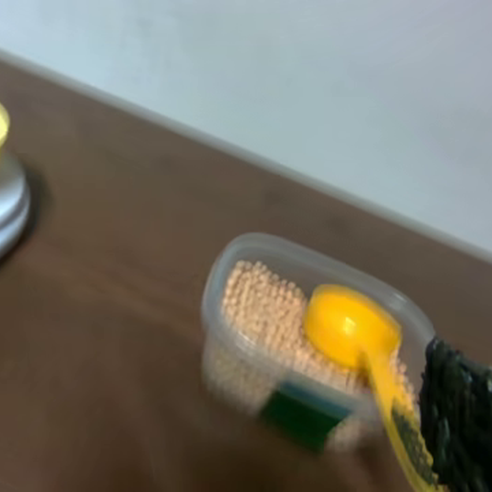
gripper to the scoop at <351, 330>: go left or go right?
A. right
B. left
A
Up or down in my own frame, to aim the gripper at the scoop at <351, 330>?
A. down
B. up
A
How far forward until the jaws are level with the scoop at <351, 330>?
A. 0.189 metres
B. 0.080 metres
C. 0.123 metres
A
